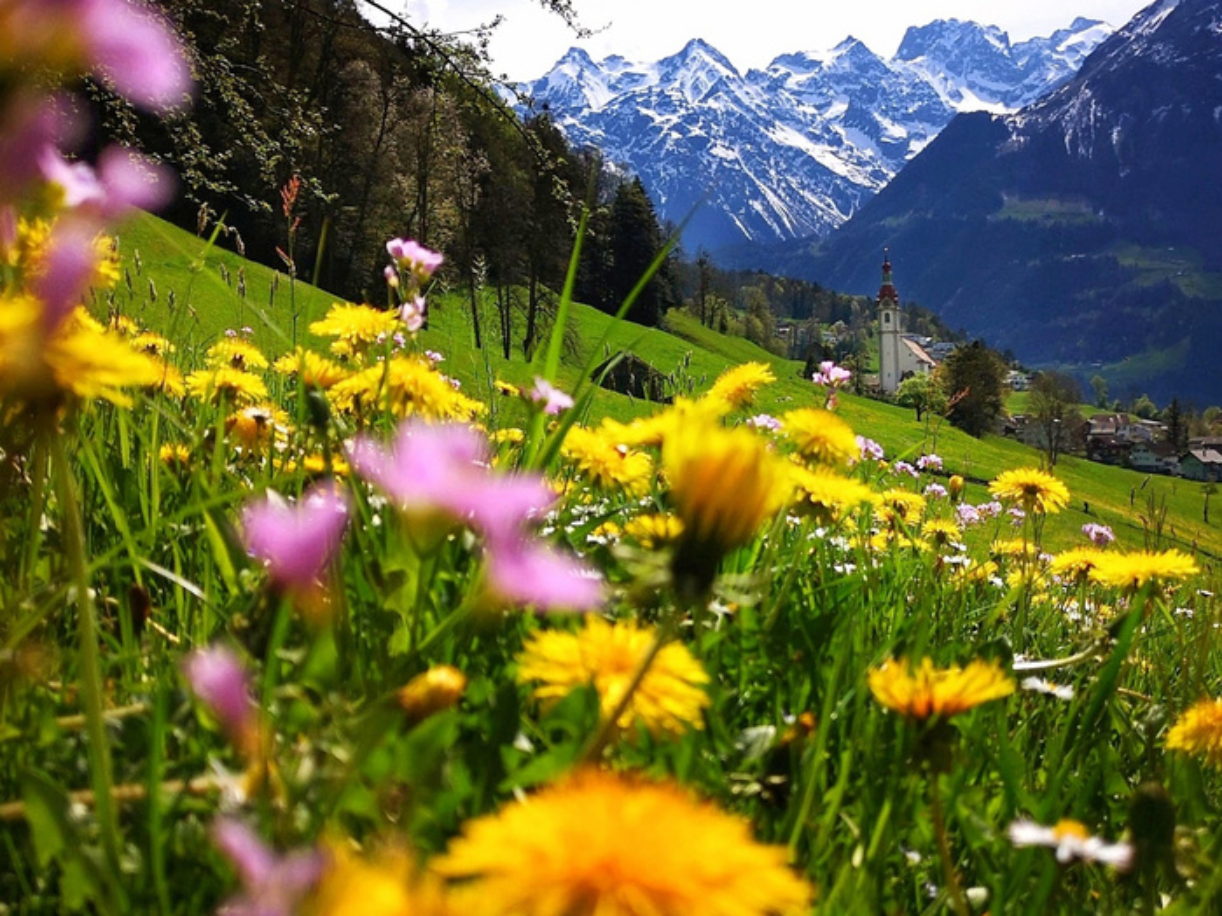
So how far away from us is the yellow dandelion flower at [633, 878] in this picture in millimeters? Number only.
167
